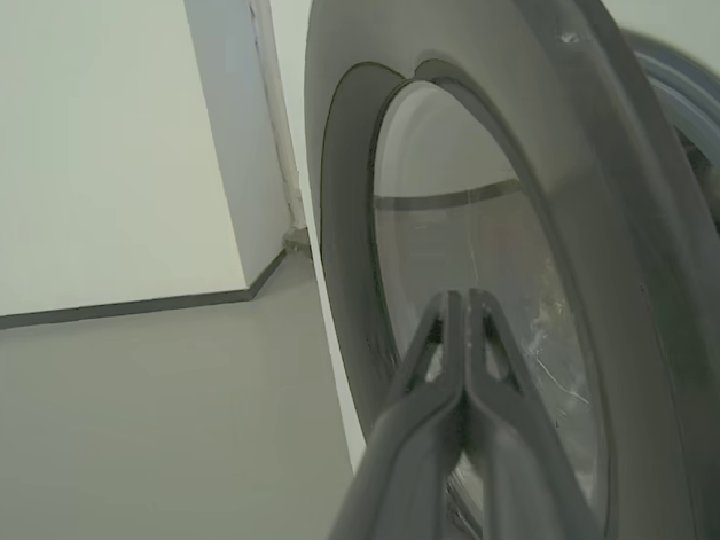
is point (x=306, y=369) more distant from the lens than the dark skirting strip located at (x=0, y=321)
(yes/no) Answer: no
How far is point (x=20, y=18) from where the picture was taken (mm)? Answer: It's roughly 1294 mm from the lens.
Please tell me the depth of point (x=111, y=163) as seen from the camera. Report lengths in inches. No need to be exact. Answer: The camera is 55 in from point (x=111, y=163).
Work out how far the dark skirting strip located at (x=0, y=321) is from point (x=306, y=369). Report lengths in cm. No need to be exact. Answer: I get 90 cm.
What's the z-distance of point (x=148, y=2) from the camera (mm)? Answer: Depth: 1256 mm.
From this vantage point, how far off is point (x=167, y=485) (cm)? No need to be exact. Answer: About 95 cm from the camera.
